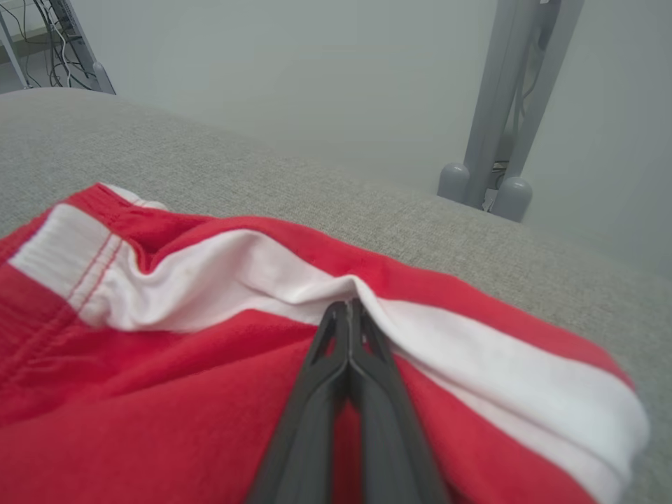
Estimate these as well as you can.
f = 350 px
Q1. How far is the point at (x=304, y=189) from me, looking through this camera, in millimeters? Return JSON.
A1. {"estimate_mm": 199}

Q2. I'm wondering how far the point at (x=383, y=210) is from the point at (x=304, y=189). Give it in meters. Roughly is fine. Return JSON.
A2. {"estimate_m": 0.05}

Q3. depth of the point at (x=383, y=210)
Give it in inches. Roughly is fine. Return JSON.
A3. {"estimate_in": 7}

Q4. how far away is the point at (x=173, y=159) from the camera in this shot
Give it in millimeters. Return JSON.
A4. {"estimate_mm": 235}

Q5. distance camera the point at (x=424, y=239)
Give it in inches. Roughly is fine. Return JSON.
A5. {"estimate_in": 6}

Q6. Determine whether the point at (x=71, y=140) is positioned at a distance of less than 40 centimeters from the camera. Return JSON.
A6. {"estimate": true}

